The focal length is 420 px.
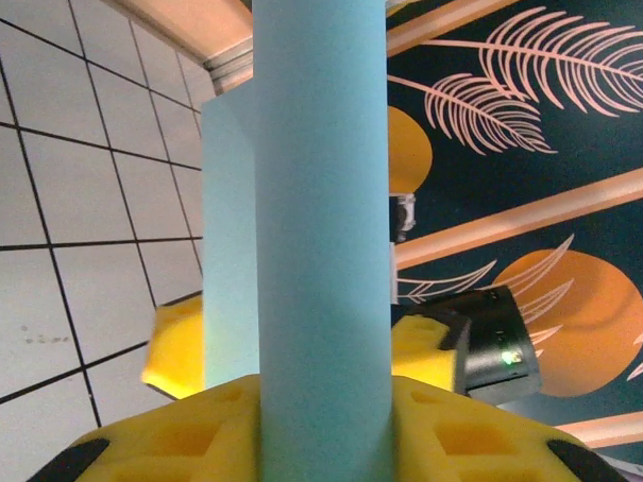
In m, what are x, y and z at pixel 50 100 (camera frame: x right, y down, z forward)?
(-0.246, -0.128, 0.376)

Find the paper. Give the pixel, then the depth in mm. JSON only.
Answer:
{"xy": [321, 228], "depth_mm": 71}

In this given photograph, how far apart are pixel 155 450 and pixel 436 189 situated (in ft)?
2.220

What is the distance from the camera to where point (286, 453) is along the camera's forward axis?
0.070 meters

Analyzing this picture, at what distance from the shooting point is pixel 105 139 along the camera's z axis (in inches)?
16.93

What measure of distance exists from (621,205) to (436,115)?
305mm

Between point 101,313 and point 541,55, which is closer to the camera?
point 101,313

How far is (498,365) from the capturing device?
0.246 meters

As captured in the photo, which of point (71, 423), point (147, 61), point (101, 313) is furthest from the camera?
point (147, 61)

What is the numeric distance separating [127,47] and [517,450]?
0.595 m

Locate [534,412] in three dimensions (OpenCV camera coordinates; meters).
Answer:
(0.331, 0.267, 0.650)

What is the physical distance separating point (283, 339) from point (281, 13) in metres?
0.058

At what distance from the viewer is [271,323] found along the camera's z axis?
0.073 meters

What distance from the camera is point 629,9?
603mm

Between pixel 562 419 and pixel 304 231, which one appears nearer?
pixel 304 231

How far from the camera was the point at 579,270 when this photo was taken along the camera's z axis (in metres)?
0.631

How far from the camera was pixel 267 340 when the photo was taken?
7.3cm

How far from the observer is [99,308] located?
358 millimetres
